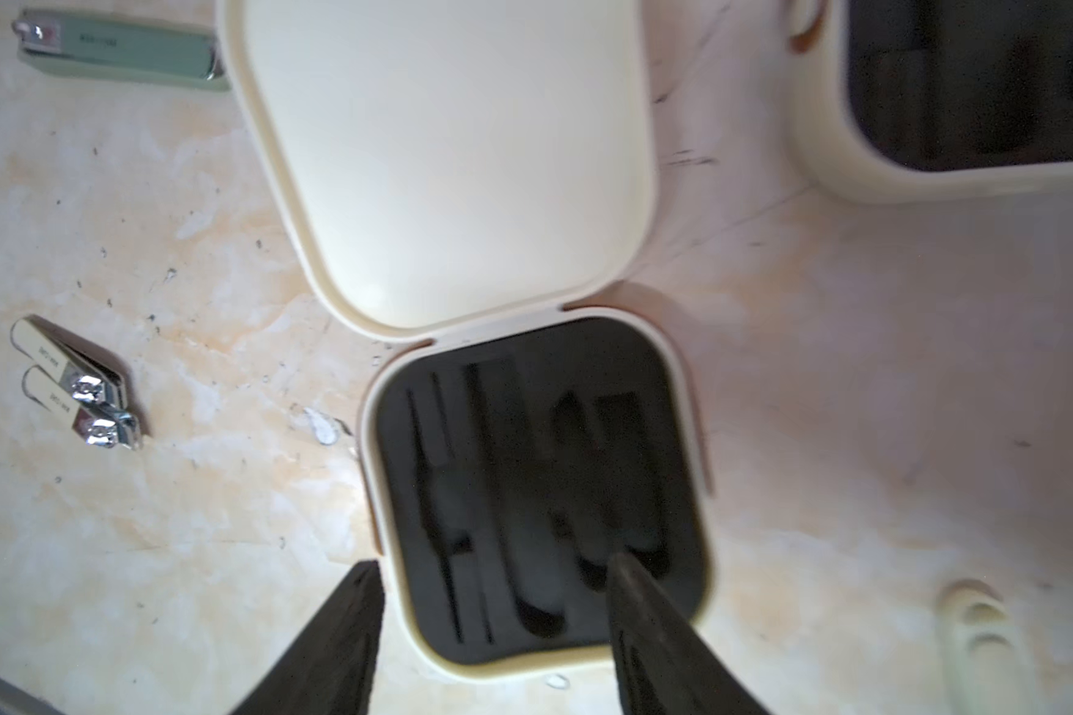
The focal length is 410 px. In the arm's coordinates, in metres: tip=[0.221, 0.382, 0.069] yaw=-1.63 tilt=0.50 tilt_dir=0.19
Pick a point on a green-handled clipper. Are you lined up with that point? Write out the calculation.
Green-handled clipper: pixel (72, 44)
Spot straight below the gripper: (506, 522)
Offset right in the picture ≈ -0.166 m
Offset up in the picture ≈ 0.162 m
Picture right, in the arm's axes = (cos(yaw), sin(yaw)) = (cos(-1.63), sin(-1.63)) = (-0.059, -0.998)
Picture up, in the arm's axes = (-sin(yaw), cos(yaw)) = (0.998, -0.059)
Move = offset right × picture right + offset up × picture up = -0.166 × (-0.059, -0.998) + 0.162 × (0.998, -0.059) = (0.171, 0.156) m
Goal = tip + move = (0.221, 0.382) + (0.171, 0.156) = (0.392, 0.538) m
Distance to move = √(0.171² + 0.156²) = 0.231 m
Lined up (within 0.02 m)? 0.231 ≥ 0.02, so no
